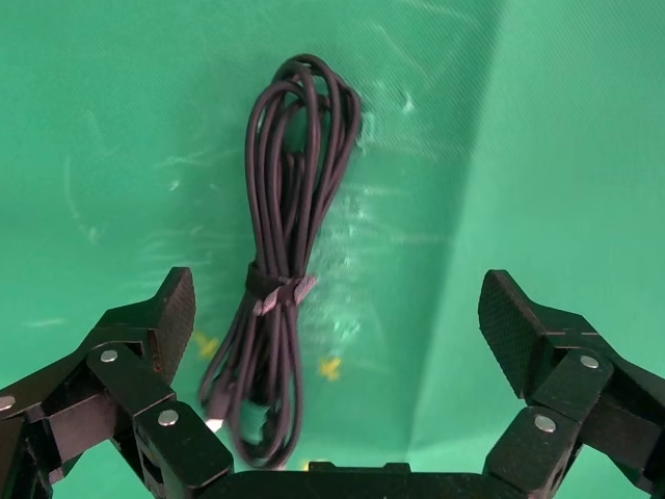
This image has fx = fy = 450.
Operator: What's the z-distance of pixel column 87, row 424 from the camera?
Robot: Around 10.0 cm.
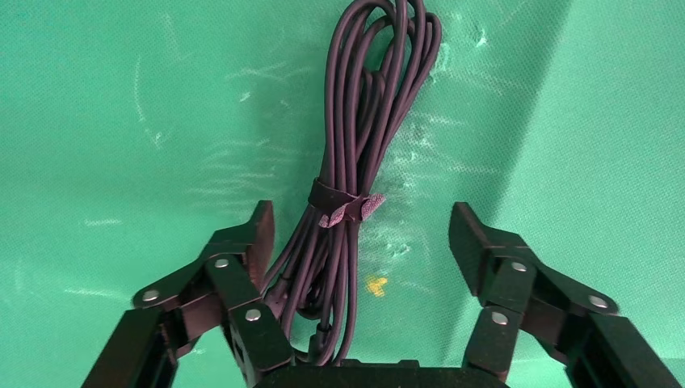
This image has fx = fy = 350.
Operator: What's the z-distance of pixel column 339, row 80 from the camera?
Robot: Around 14.6 cm.
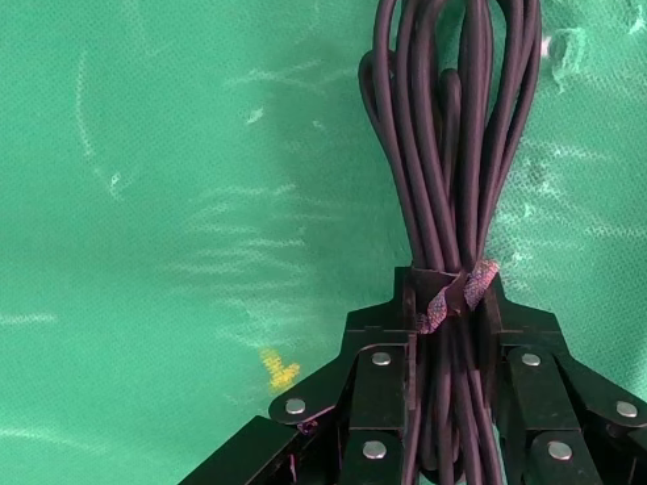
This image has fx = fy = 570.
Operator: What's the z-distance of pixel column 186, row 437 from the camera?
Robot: Around 20.1 cm.
